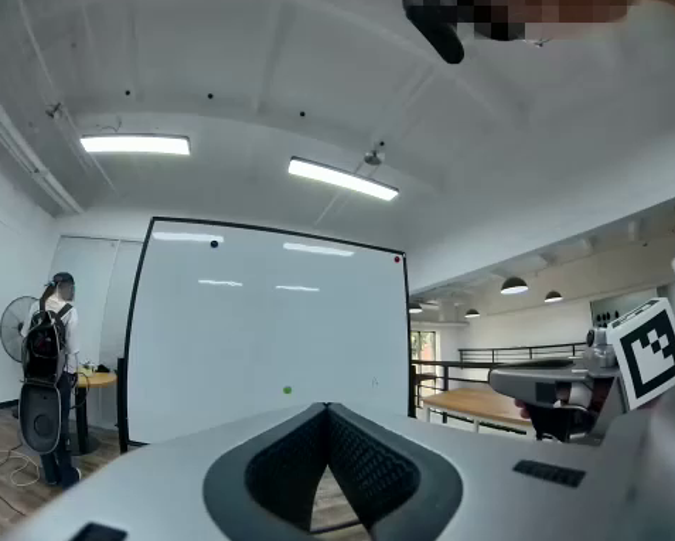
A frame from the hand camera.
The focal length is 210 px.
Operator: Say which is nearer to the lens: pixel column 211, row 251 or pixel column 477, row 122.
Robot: Pixel column 211, row 251.
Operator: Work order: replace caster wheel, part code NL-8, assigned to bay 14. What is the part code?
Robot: The part code is NL-8.
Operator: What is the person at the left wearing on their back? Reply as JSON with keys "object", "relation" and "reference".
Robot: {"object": "backpack", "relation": "on", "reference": "person's back"}
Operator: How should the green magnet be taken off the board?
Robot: Grip it gently by its sides and pull it straight off so it doesn't scrape the surface.
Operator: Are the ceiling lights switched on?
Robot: Yes, the long ceiling lights are glowing.
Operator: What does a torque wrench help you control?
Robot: It helps you control how tightly a bolt or nut is turned.
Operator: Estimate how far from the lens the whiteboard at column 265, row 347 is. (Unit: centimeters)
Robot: Approximately 72.0 centimeters.
